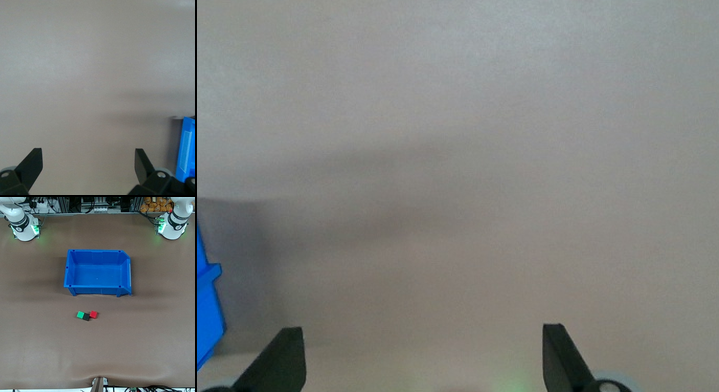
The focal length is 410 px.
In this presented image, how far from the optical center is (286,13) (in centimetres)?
53.8

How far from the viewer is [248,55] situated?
554mm

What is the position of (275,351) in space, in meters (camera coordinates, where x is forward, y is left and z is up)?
(0.130, 0.059, -0.050)

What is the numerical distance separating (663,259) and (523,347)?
266 mm

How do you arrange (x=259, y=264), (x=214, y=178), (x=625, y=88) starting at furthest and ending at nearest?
(x=259, y=264) → (x=214, y=178) → (x=625, y=88)

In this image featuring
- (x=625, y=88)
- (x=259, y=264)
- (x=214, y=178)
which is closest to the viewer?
(x=625, y=88)

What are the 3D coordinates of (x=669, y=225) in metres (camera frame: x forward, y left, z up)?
(0.624, -0.324, -0.046)

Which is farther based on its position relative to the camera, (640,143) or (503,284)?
(503,284)

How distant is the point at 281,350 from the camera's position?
0.13 metres

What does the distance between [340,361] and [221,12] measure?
57.2cm

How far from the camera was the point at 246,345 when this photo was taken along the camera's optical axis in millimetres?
689

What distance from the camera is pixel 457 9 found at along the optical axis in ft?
1.76

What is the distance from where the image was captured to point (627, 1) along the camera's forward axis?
0.53 meters

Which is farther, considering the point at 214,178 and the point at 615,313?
the point at 615,313

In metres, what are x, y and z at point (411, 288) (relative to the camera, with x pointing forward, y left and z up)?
(0.657, 0.076, -0.149)

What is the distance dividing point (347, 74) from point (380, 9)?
10.0cm

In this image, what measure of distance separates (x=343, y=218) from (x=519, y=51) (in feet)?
1.17

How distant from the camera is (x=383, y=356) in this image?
2.277 feet

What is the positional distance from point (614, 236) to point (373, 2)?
490 mm

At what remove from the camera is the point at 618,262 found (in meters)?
0.64

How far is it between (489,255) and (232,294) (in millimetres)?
428

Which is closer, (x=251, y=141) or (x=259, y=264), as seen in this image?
(x=251, y=141)

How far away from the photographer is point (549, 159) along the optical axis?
596mm
